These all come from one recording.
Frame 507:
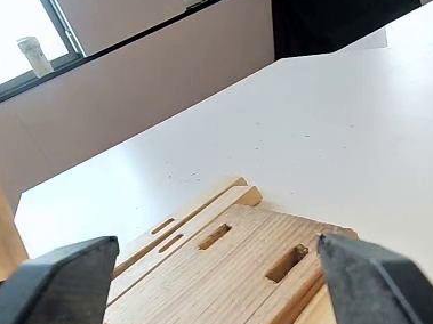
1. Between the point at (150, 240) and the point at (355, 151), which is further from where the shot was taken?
The point at (355, 151).
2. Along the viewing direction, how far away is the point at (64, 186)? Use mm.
About 730mm.
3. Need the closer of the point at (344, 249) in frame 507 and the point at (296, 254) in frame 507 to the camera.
The point at (344, 249) in frame 507.
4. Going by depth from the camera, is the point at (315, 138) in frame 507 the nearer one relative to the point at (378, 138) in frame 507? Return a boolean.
False
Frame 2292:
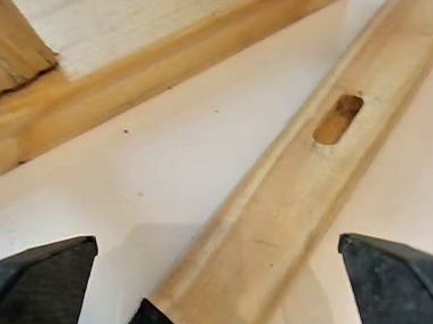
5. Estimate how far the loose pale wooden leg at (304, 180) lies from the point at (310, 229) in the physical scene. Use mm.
About 20mm.
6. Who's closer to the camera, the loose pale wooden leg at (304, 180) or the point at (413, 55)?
The loose pale wooden leg at (304, 180).
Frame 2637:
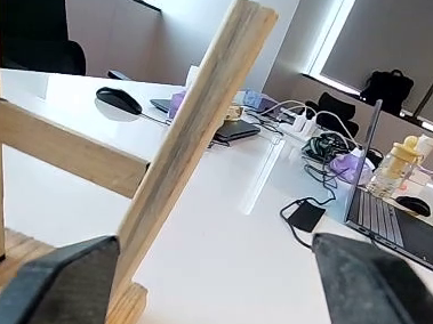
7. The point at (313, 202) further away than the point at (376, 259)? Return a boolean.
True
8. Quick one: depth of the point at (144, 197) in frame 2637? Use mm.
About 171mm.
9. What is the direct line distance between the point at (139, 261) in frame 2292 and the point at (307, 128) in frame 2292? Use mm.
About 84mm.
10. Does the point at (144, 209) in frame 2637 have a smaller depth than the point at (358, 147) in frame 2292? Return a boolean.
False
